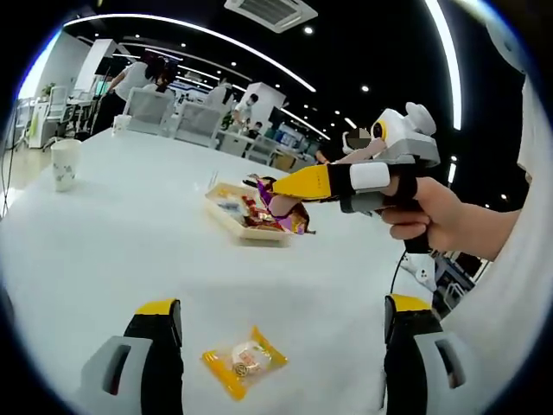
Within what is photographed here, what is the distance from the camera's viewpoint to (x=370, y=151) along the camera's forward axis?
6.48 inches

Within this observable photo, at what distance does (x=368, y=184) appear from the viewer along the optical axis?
130mm

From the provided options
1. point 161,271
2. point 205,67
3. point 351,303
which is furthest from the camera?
point 205,67

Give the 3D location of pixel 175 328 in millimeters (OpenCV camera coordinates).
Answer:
(-56, 61, 73)

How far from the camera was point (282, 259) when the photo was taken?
327 mm

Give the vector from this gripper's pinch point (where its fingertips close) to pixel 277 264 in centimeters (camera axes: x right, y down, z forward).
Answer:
(-0.1, 3.6, 18.2)

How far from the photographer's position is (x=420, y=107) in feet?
0.429

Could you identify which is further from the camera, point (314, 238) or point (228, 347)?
point (314, 238)

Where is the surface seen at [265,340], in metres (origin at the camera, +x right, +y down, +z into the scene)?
(-0.015, 0.131, 0.158)

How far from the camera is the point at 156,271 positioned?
177 millimetres

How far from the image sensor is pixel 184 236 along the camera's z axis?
0.257 m

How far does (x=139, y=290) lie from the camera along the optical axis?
0.141 m

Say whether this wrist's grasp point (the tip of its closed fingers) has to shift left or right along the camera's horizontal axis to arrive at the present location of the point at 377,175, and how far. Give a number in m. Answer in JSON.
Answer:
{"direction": "right", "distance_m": 0.079}

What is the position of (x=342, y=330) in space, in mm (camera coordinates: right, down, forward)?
(92, 171, 219)

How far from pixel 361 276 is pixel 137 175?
0.589 meters

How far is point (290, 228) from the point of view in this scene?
0.528 feet

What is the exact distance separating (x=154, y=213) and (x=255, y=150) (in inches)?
115.34

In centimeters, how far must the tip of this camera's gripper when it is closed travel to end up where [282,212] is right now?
6.2

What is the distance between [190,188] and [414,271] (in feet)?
2.802

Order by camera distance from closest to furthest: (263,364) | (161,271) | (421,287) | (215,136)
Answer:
(263,364), (161,271), (421,287), (215,136)

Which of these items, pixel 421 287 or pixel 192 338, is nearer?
pixel 192 338

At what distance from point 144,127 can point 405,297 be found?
2092 mm

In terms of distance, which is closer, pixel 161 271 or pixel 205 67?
pixel 161 271

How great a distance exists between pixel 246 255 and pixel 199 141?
5.597ft

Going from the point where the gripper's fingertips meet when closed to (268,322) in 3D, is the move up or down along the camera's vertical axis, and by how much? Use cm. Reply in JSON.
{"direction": "down", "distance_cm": 7.9}

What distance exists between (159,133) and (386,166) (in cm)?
195.0

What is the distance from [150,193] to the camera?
30.6cm
